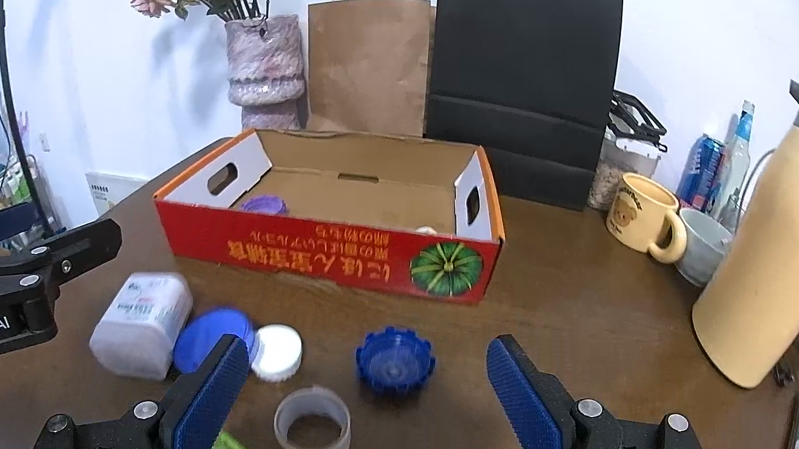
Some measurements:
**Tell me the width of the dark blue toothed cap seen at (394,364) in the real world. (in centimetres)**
5.3cm

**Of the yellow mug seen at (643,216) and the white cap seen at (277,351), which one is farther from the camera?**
the yellow mug

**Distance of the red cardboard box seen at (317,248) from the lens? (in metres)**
0.284m

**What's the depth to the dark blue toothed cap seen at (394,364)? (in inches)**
8.9in

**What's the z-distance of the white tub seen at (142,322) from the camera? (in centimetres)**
20.3cm

